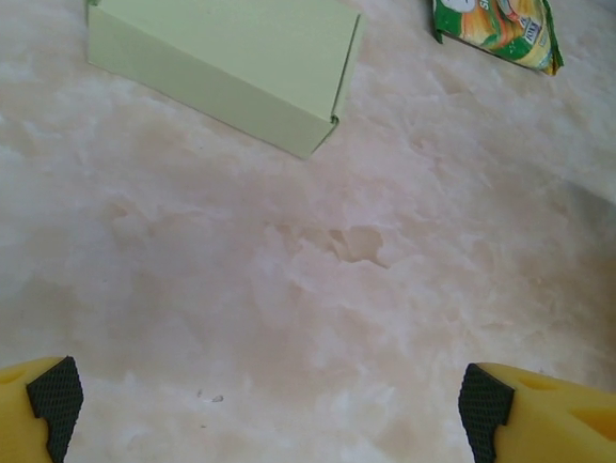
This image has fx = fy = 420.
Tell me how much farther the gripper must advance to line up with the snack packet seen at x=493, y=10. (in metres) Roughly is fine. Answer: ~0.37 metres
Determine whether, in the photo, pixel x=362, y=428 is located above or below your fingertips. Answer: below
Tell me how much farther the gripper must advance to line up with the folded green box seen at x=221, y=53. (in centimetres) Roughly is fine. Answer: ~18 centimetres
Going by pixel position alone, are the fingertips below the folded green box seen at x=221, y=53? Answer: yes
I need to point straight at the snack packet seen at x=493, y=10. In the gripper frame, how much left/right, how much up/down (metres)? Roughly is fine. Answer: right 0.21 metres / up 0.08 metres
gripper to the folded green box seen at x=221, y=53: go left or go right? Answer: left
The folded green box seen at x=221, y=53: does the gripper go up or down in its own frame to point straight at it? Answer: up
